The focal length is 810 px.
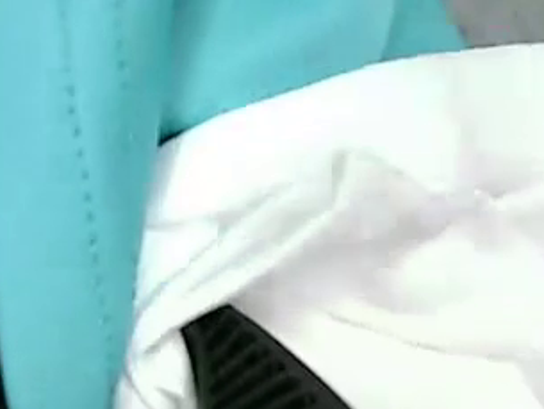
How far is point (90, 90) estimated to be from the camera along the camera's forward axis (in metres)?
0.11

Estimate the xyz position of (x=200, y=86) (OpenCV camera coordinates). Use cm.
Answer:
(-1.1, -1.9, 13.0)

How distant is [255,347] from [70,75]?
0.04 m

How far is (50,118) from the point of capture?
10.4cm

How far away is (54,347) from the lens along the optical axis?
104mm

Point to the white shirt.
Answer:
[428,238]

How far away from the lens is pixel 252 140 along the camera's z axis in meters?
0.13

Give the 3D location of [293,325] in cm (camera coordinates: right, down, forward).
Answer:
(0.4, 2.1, 14.5)

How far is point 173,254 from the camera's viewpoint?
0.411 feet

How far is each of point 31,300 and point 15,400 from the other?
0.01 metres

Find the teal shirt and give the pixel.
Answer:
(125, 58)

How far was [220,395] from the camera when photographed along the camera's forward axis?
104 millimetres

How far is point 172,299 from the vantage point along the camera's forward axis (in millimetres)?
121

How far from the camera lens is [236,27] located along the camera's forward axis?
13.2 centimetres
